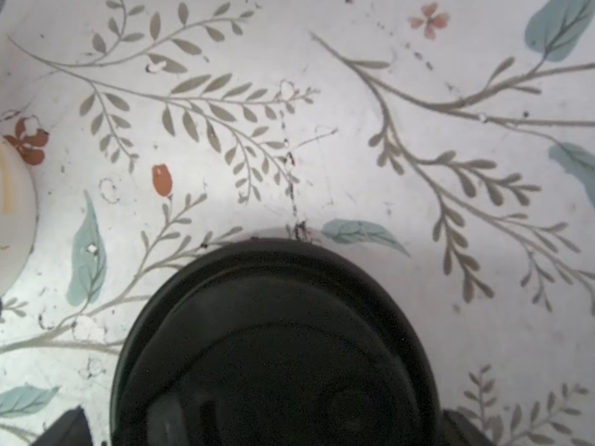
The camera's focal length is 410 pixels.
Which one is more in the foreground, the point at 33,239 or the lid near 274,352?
the lid near 274,352
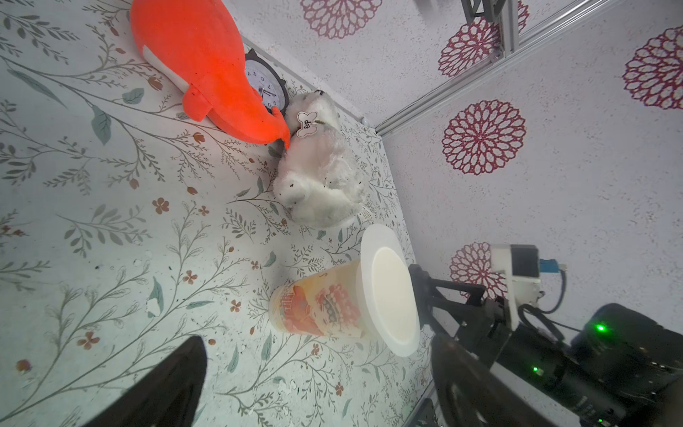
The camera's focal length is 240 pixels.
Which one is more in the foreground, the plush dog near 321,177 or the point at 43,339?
the point at 43,339
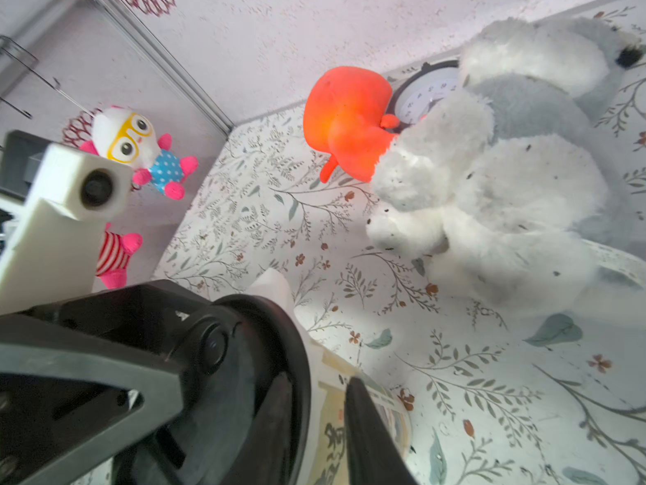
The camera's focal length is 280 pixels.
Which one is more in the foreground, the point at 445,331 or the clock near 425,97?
the point at 445,331
